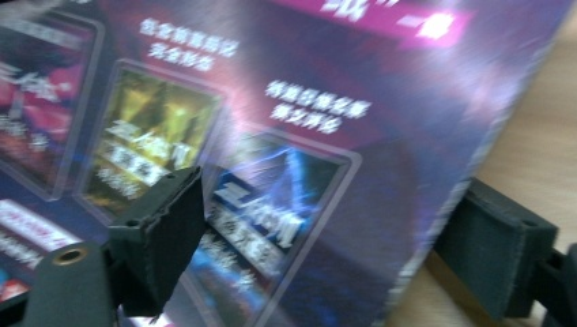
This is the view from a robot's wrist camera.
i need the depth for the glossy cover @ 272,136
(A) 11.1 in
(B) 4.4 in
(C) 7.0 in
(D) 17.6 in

B

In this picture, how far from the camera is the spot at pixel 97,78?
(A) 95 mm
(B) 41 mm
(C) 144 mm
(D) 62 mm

C

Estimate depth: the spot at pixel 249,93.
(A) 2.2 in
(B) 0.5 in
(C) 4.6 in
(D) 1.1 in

C

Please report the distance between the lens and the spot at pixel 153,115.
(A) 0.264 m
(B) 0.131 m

B

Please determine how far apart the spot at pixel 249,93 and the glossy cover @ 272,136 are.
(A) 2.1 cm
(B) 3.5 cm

A

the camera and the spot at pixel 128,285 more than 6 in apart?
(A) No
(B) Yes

A

